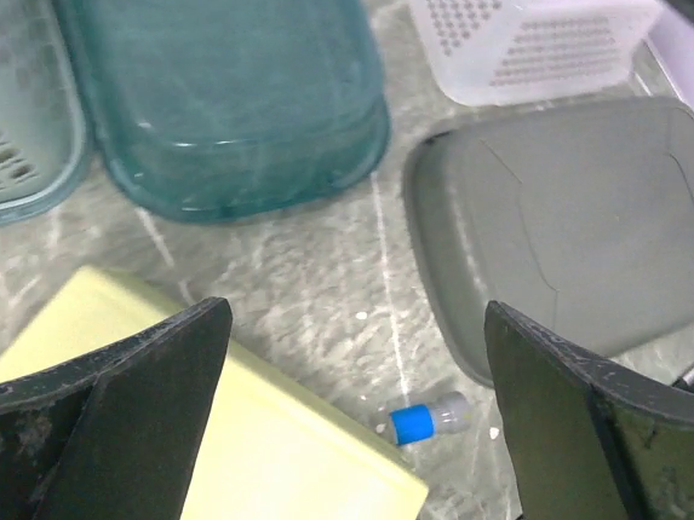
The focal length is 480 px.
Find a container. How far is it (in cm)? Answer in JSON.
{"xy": [229, 74], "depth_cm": 42.1}
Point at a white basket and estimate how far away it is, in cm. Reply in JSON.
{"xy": [515, 32], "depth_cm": 41.8}
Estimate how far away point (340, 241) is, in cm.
41.9
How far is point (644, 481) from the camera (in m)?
0.07
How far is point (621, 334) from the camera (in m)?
0.41
